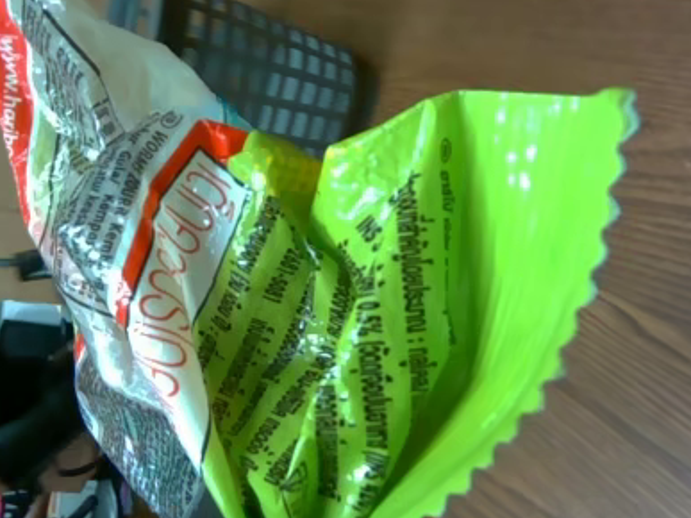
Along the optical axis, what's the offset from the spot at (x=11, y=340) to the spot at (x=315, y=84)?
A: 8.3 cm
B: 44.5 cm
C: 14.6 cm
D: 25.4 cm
D

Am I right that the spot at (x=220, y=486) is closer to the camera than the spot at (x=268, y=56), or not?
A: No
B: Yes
B

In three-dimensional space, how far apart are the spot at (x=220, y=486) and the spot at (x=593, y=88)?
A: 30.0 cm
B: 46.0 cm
B

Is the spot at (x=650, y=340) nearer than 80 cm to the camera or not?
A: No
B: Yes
B

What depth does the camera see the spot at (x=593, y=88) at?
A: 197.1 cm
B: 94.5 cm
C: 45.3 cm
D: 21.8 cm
C

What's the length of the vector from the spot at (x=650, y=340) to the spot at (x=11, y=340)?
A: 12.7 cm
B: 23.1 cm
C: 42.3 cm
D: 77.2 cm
C

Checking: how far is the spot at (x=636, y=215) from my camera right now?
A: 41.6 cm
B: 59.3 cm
A

